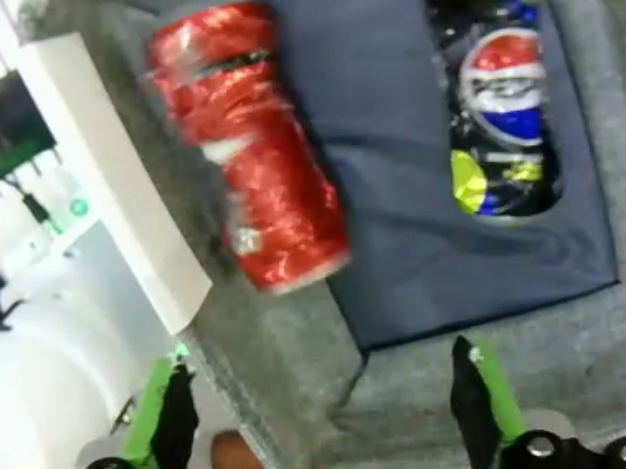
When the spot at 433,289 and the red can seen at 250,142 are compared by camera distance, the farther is the spot at 433,289.
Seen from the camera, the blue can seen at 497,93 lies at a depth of twenty-three centimetres.
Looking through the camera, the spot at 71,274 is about forty-two centimetres away.
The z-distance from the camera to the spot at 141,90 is twenty-seven centimetres.
